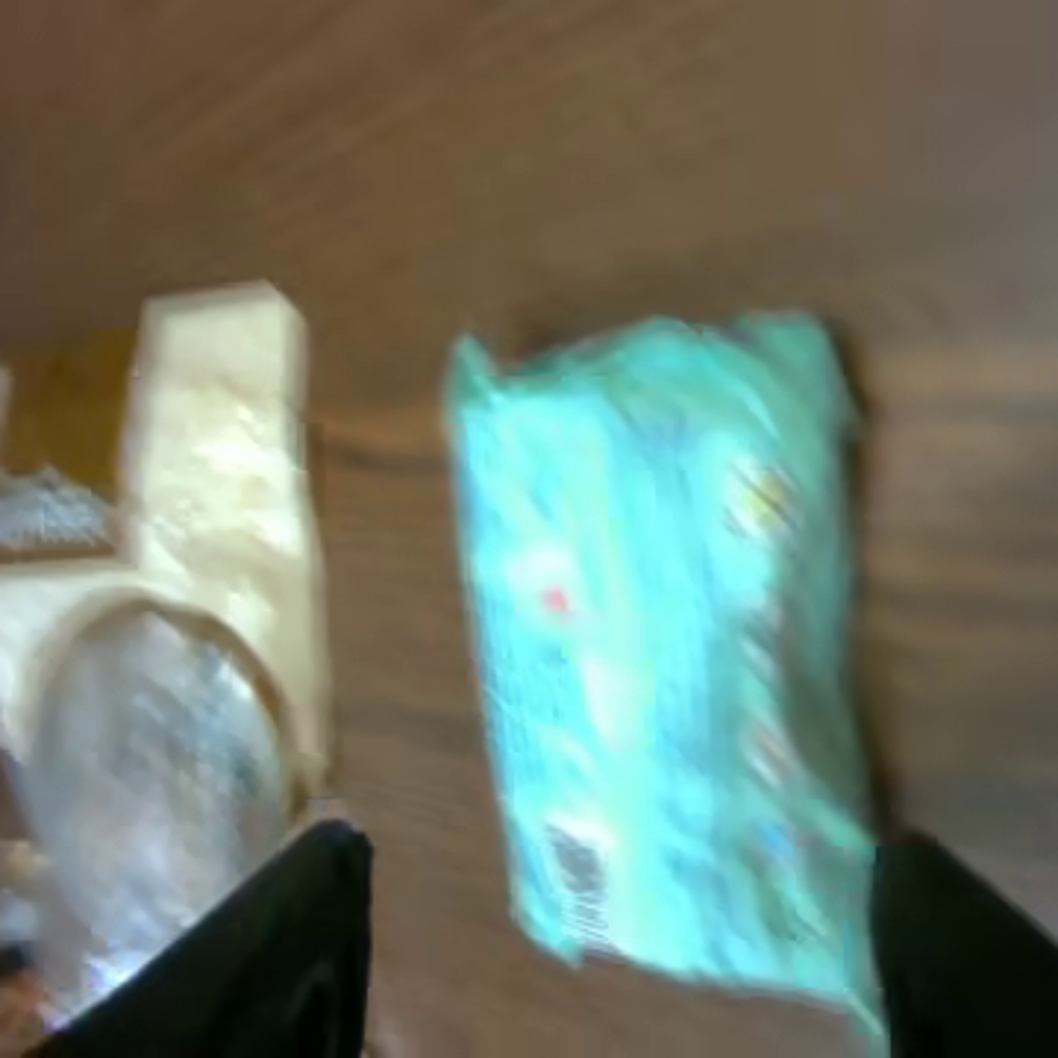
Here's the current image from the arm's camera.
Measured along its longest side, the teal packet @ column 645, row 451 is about 11.2 cm.
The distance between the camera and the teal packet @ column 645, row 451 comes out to 14.8 cm.
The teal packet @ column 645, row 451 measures 6.6 cm across.
